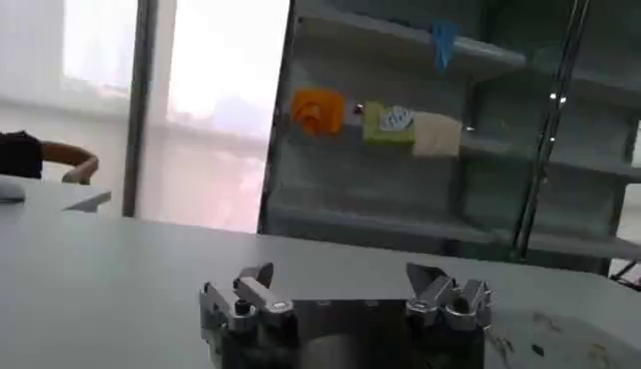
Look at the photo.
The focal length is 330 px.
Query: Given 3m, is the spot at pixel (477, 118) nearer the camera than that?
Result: yes
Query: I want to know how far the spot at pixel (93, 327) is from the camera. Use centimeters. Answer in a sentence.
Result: The distance from the camera to the spot at pixel (93, 327) is 31.2cm.
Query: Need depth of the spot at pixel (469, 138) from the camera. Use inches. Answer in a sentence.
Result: In camera coordinates, the spot at pixel (469, 138) has a depth of 49.5in.
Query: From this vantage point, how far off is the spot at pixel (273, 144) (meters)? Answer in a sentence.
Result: The range from the camera to the spot at pixel (273, 144) is 1.485m.
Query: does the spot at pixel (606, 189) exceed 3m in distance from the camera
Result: no
